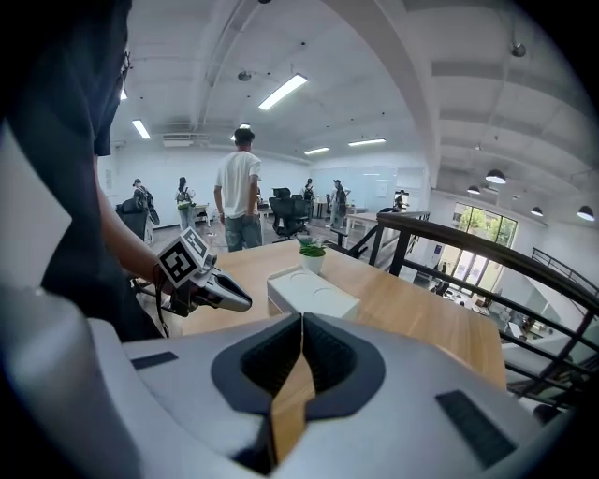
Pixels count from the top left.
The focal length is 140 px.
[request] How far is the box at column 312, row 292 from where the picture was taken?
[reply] 0.38 metres
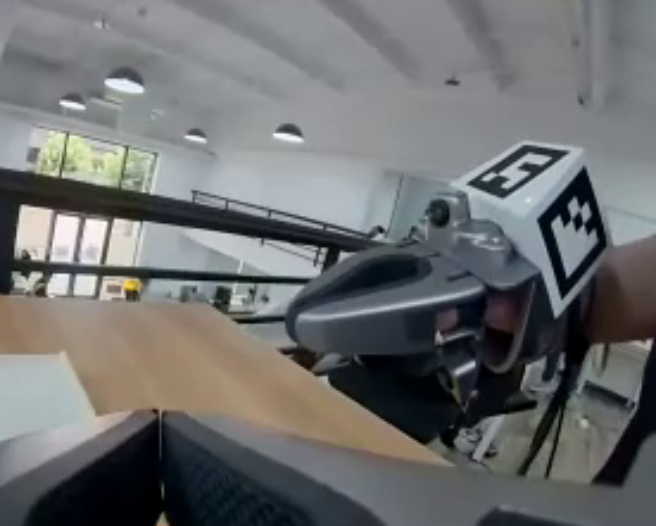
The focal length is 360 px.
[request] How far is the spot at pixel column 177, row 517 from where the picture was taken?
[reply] 0.09 metres
